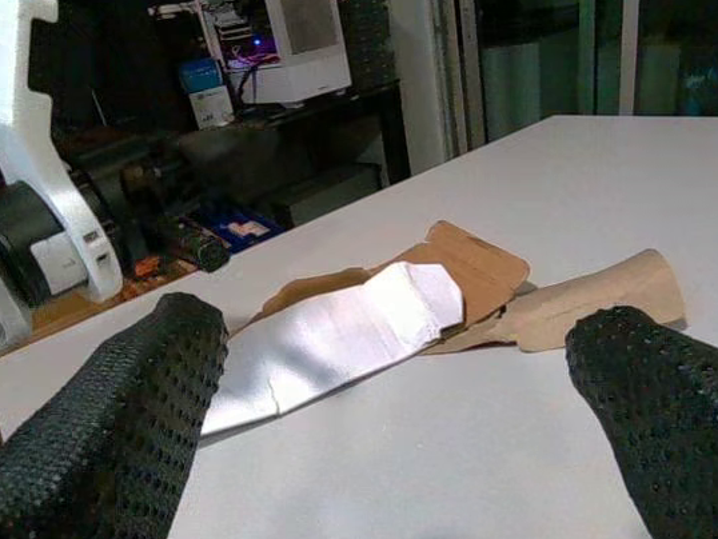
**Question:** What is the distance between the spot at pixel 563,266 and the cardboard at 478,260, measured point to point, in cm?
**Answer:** About 6.5 cm apart.

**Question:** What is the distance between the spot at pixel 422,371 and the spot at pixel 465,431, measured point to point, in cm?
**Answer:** About 5.2 cm apart.

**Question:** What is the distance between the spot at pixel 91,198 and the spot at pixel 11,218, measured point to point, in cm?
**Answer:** About 2.9 cm apart.

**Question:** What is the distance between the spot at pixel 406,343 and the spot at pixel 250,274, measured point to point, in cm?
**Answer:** About 19.7 cm apart.

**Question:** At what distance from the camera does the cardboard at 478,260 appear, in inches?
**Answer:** Around 13.4 in.

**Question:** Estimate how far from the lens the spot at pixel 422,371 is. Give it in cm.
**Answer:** Somewhere near 28.7 cm.

